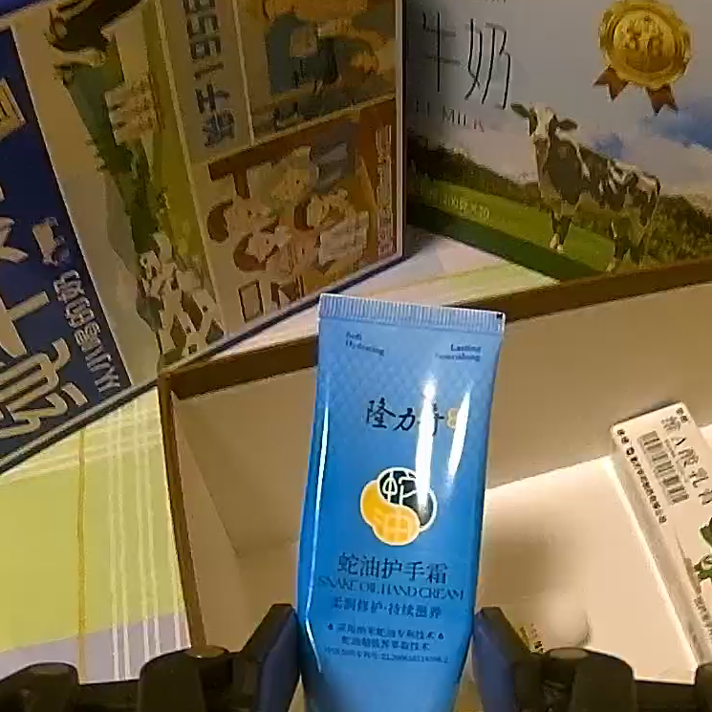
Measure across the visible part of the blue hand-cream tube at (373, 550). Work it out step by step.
Actual size ≈ 3.9 cm
Edges: (301, 543), (477, 561)
Size in the image = √((477 − 301)² + (561 − 543)²) = 177 px
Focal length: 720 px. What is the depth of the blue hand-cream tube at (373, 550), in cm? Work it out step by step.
Depth = focal length × actual size ÷ size in the image = 720 × 3.9 ÷ 177 = 15.9 cm
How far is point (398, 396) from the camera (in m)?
0.163
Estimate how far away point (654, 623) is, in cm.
28.3
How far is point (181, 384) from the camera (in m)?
0.223
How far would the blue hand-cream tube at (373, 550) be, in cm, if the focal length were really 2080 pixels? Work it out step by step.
Depth = focal length × actual size ÷ size in the image = 2080 × 3.9 ÷ 177 = 45.8 cm
